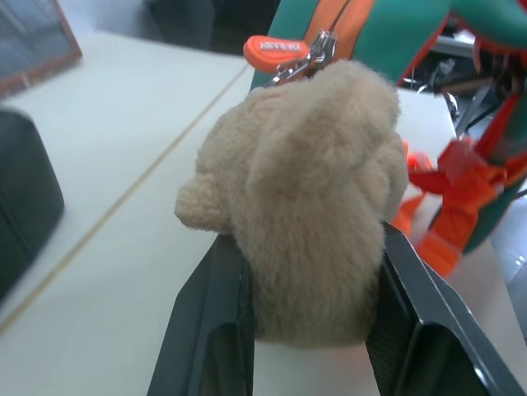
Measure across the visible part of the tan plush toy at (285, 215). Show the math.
True size ≈ 5.9 cm
Edges: (256, 333), (322, 70)
Apparent size = √((322 − 256)² + (333 − 70)²) = 271 px
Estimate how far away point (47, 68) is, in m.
0.54
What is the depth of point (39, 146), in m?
0.29
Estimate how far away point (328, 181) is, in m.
0.06
